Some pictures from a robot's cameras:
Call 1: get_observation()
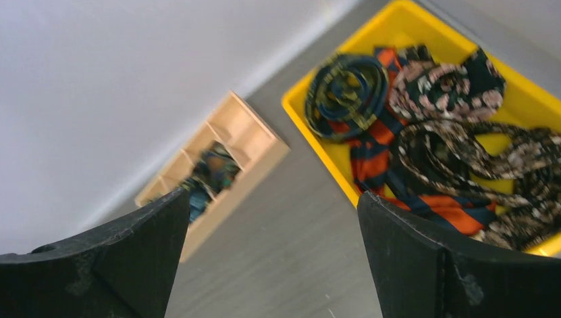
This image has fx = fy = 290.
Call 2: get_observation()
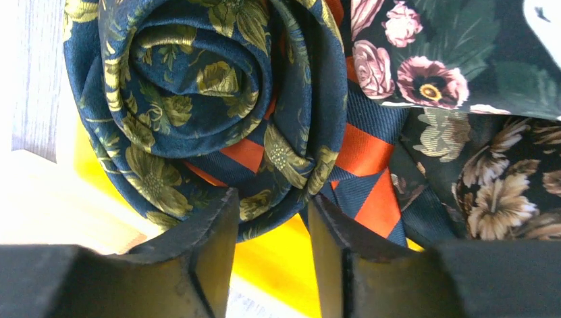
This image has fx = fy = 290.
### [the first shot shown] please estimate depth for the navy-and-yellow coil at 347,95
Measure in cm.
Roughly 46.1 cm.

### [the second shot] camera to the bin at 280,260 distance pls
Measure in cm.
It's about 17.0 cm away.

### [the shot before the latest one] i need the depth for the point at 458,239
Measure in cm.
I'd estimate 8.4 cm.

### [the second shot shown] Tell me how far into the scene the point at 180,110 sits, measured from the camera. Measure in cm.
It's about 15.9 cm away.

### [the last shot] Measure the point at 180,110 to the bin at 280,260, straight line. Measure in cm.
It comes to 10.2 cm.

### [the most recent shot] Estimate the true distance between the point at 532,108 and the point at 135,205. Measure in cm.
They're about 16.2 cm apart.

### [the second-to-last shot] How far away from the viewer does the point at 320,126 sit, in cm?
Around 48.2 cm.

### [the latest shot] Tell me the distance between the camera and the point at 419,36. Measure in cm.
8.5 cm, roughly.

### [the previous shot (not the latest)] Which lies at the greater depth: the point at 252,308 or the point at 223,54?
The point at 223,54, by depth.

